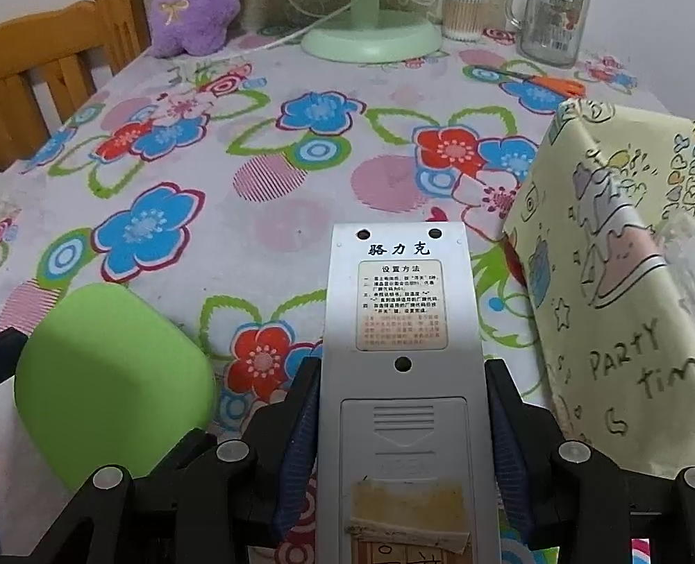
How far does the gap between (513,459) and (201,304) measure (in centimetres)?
18.8

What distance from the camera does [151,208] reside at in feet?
0.929

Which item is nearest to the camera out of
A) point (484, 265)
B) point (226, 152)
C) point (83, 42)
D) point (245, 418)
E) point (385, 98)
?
point (245, 418)

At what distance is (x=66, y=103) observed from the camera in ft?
2.011

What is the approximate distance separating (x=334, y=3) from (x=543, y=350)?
56.5 centimetres

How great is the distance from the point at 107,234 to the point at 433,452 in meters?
0.267

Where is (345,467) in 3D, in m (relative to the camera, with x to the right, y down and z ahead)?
(-0.001, 0.044, 0.096)

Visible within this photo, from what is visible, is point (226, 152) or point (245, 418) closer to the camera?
point (245, 418)

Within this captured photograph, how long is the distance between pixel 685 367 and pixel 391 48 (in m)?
0.444

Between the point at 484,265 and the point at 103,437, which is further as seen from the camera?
the point at 484,265

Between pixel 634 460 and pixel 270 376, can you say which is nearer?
pixel 634 460

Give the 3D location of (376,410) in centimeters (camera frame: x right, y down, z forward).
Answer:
(0.7, 3.2, 10.4)

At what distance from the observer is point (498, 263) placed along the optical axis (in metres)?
0.232

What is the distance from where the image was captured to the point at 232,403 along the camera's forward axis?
7.39 inches

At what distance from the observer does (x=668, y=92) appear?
546mm

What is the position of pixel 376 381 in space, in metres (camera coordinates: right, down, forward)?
(0.007, 0.026, 0.108)

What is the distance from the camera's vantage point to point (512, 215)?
0.217 m

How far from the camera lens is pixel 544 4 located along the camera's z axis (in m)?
0.377

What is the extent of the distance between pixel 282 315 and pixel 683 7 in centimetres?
75.7

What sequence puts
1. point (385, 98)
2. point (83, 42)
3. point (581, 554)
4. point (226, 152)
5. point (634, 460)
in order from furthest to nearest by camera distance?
point (83, 42), point (385, 98), point (226, 152), point (634, 460), point (581, 554)

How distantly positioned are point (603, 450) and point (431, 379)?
0.231ft

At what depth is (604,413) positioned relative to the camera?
119 millimetres

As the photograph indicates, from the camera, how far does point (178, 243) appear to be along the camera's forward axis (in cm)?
25.7
